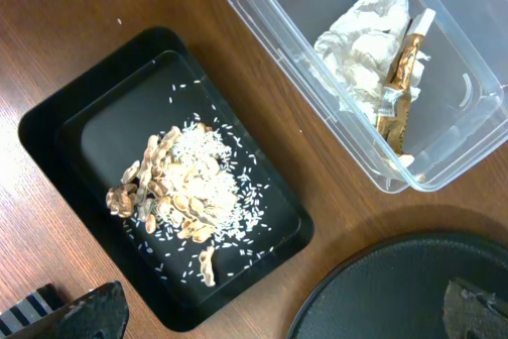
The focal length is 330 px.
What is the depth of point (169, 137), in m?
0.362
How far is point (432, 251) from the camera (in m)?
0.387
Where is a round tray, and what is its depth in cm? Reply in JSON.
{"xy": [369, 317], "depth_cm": 38.6}
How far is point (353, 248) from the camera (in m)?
0.385
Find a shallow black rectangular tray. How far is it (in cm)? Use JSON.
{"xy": [87, 130], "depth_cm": 35.8}
